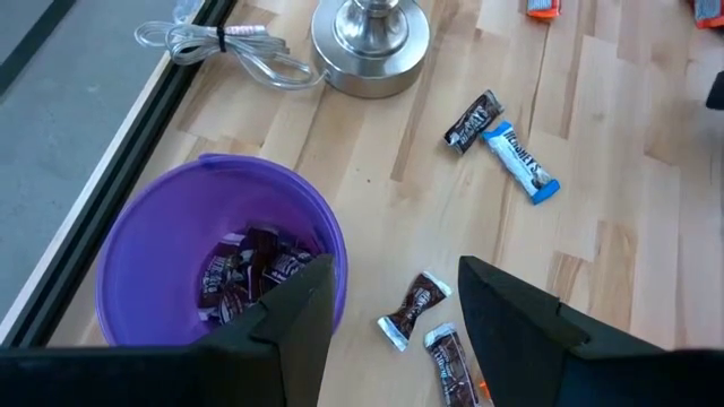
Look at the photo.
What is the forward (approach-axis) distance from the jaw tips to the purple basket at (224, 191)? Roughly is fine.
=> Depth-wise, along the approach, the purple basket lies in front of the fingers by 16 centimeters.
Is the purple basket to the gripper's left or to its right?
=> In this image, the purple basket sits on the gripper's left.
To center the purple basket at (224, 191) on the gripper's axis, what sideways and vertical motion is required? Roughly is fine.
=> To center the purple basket at (224, 191) on the tool axis, the gripper moves 12 centimeters left and 3 centimeters down.
